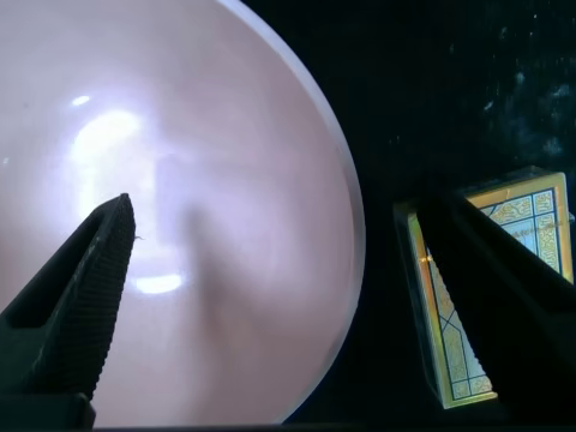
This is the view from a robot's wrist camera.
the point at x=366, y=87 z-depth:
0.161 m
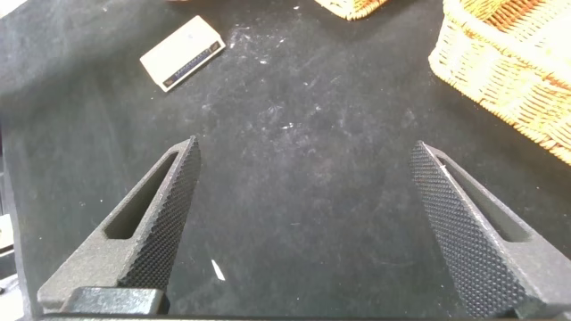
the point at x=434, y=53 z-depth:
0.276 m
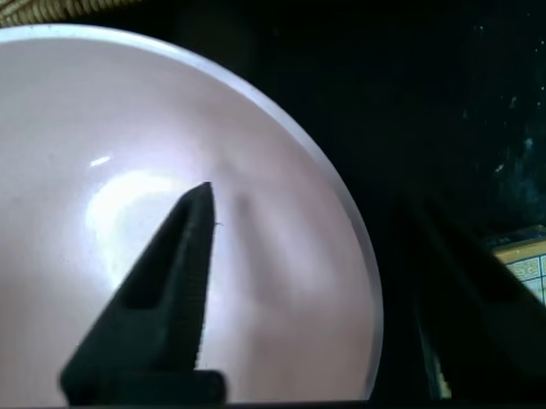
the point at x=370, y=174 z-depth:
0.157 m
